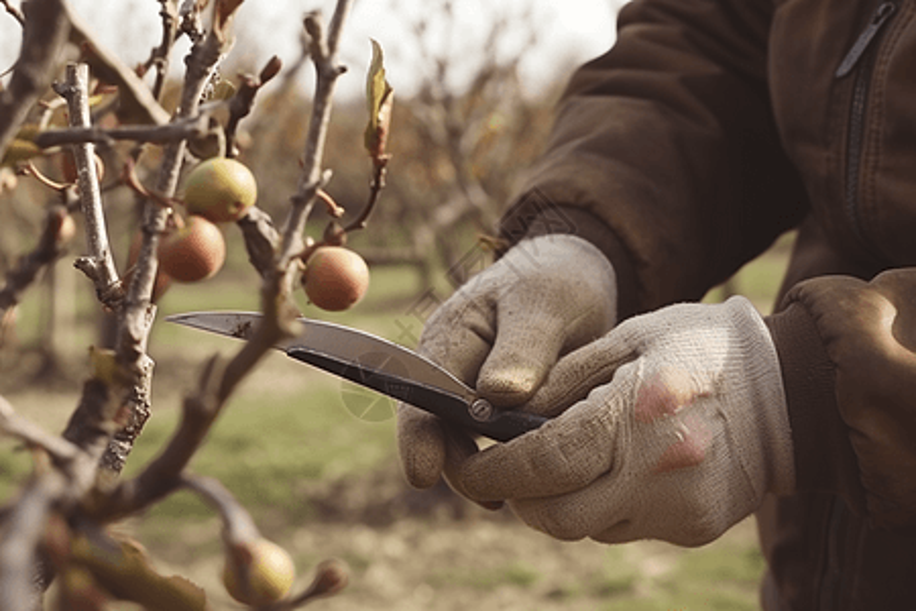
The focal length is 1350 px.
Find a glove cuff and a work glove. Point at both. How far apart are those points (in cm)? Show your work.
Glove cuff: pixel (764, 406), depth ≈ 69.2 cm
Work glove: pixel (648, 432), depth ≈ 68.0 cm
Offset in the image plane ≈ 6.2 cm
Depth offset = 69.2 - 68.0 = 1.2 cm
Distance = √(offset in the image plane² + depth offset²) = √(6.2² + 1.2²) = 6.3 cm
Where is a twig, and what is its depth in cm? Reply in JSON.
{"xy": [90, 190], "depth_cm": 53.8}
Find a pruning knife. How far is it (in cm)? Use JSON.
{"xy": [377, 369], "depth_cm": 68.0}
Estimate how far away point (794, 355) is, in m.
0.687
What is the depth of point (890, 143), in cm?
73.7
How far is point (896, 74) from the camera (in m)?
0.729
